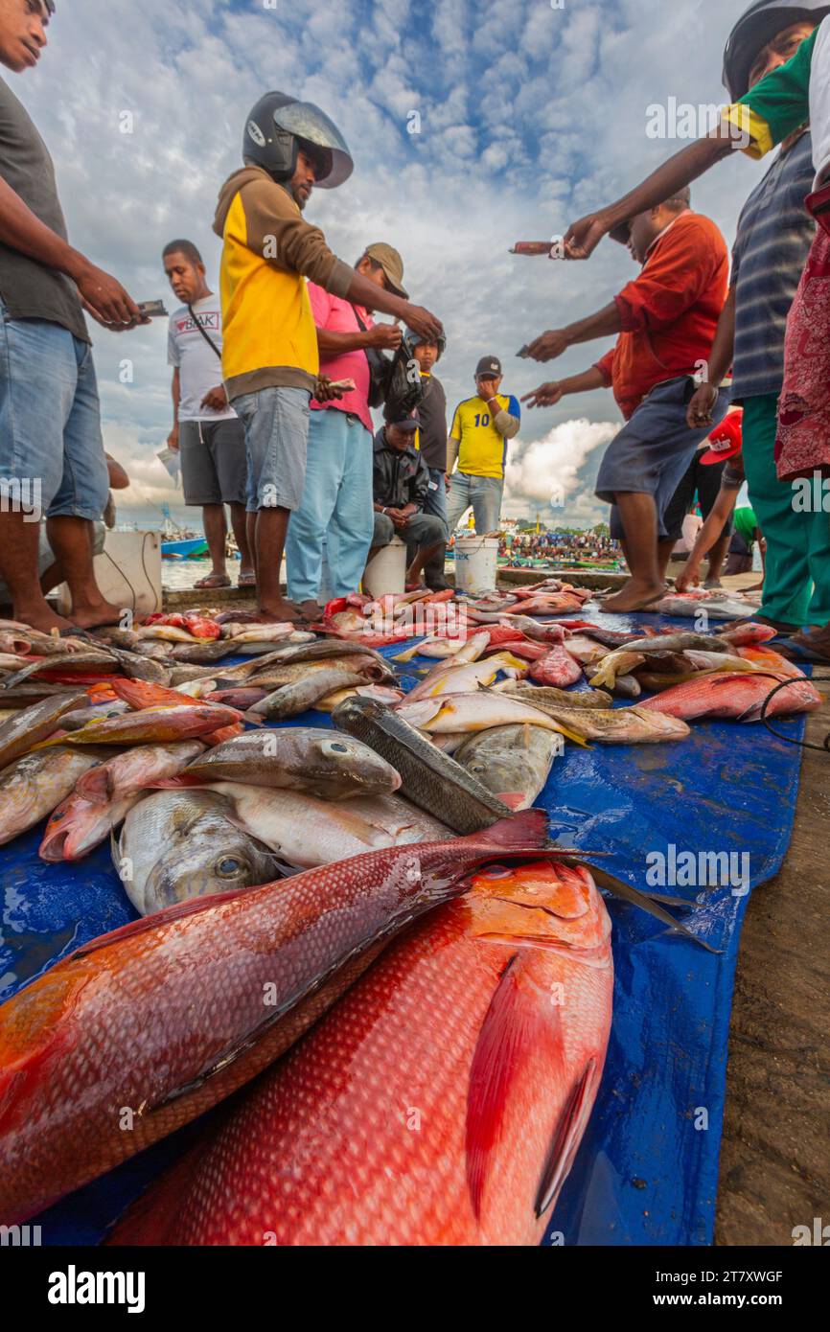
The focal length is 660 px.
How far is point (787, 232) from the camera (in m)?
1.497
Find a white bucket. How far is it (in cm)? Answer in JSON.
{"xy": [126, 573], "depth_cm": 211.2}
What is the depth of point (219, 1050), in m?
0.501
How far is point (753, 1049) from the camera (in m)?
0.584
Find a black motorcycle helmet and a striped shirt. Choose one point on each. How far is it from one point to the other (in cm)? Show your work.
Black motorcycle helmet: at (292, 136), depth ≈ 164.2 cm
Striped shirt: at (772, 269), depth ≈ 153.5 cm
Difference across the image ≈ 120.5 cm
Depth difference = 164.2 - 153.5 = 10.7 cm
Distance = √(difference across the image² + depth difference²) = √(120.5² + 10.7²) = 121.0 cm
